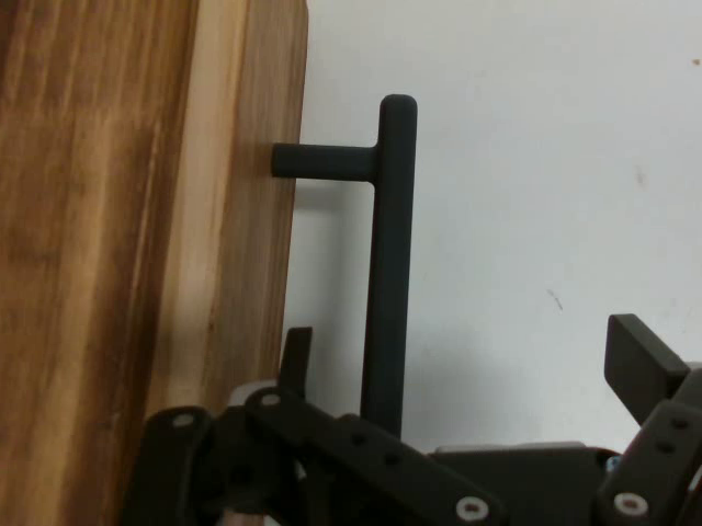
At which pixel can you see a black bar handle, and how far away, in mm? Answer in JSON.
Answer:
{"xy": [389, 273], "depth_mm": 237}

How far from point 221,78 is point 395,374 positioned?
113 mm

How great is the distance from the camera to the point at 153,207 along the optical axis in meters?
0.186

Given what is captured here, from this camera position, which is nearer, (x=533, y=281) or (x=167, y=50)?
(x=167, y=50)

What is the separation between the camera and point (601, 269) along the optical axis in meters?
0.297

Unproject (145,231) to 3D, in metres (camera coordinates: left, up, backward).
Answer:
(0.057, 0.008, -0.183)

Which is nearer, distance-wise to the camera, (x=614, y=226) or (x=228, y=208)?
(x=228, y=208)

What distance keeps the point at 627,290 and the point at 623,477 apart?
213 millimetres

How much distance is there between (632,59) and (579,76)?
26 mm

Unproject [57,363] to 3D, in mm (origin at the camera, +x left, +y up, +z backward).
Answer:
(76, -26, -174)

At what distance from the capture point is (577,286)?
29.7 cm

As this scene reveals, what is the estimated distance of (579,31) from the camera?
1.061 ft

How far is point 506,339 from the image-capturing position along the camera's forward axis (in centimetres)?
29.4

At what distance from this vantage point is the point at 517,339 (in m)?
0.294

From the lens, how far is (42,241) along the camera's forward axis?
0.182 m

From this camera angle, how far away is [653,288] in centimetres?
29.4

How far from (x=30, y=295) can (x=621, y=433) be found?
23.3 cm

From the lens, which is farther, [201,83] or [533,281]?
[533,281]
